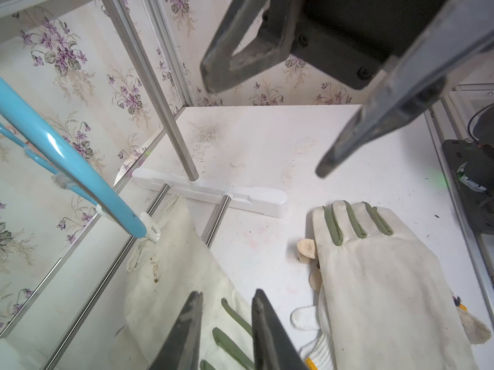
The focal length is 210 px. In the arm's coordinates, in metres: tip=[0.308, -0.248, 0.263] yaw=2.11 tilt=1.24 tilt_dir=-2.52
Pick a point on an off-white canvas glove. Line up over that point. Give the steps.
Off-white canvas glove: at (392, 314)
Spot straight below the gripper: (271, 360)
Offset right in the picture ~ 0.152 m
Offset up in the picture ~ 0.035 m
Picture right, in the arm's axes = (cos(yaw), sin(yaw)) = (cos(2.11), sin(2.11)) = (-0.513, 0.858)
Picture up, in the arm's axes = (-sin(yaw), cos(yaw)) = (-0.858, -0.513)
Move = offset right * picture right + offset up * picture up = 0.152 * (-0.513, 0.858) + 0.035 * (-0.858, -0.513) = (-0.108, 0.112) m
New position = tip + move = (0.308, -0.248) + (-0.108, 0.112) = (0.200, -0.136) m
Distance to move = sqrt((-0.108)**2 + 0.112**2) = 0.156 m
Lined up before the move (within 0.02 m)? 0.156 >= 0.02, so no
